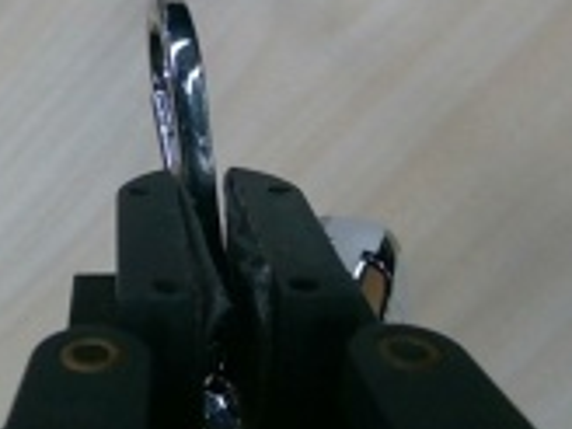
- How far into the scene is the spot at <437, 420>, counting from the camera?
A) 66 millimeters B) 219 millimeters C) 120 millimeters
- A)
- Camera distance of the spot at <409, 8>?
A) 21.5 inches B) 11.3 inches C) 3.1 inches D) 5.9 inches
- B)
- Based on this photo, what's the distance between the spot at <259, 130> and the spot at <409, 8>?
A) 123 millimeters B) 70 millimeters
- B)
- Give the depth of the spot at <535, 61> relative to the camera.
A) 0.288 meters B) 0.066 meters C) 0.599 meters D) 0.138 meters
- A)
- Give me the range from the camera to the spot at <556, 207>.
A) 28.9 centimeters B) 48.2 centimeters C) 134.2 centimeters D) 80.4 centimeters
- A)
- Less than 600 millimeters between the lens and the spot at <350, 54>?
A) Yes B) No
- A)
